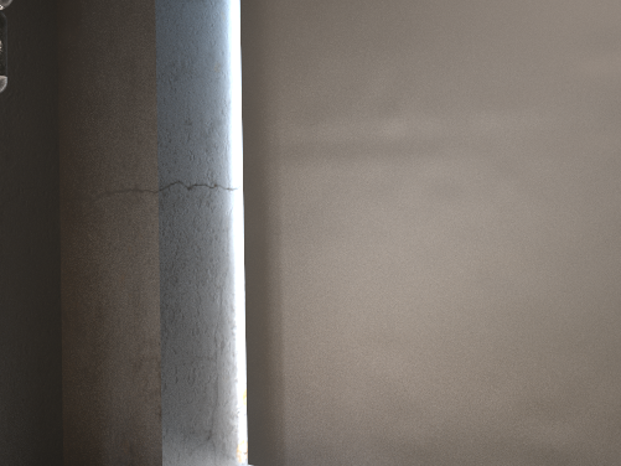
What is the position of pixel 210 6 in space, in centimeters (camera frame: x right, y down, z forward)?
(-41, -93, 445)

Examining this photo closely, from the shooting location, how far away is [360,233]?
414 centimetres

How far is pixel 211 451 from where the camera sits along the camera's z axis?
4513mm

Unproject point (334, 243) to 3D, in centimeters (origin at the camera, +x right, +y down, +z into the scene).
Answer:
(9, 4, 423)

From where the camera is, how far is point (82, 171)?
182 inches

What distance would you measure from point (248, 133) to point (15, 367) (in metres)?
1.40

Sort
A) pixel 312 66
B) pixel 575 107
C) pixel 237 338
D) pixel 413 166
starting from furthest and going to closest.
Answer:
pixel 237 338 → pixel 312 66 → pixel 413 166 → pixel 575 107

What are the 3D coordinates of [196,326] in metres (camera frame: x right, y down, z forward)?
(-0.46, 0.38, 4.44)

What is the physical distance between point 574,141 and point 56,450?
260 cm

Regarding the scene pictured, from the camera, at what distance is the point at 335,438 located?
4276 millimetres

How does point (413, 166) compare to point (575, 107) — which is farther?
point (413, 166)

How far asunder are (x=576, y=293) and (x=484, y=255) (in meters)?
0.35

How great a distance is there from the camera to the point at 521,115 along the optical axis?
3652 mm

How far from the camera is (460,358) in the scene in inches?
152

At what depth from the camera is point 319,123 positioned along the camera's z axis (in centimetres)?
426

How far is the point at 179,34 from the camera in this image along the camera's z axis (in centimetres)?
433

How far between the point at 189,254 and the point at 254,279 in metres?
0.31

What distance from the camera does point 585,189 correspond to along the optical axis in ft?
11.5

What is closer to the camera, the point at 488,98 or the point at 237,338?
the point at 488,98

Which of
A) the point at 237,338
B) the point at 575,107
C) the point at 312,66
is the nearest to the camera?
the point at 575,107

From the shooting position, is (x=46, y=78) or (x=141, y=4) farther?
(x=46, y=78)

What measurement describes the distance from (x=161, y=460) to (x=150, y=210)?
98 centimetres

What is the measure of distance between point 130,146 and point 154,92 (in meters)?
0.26
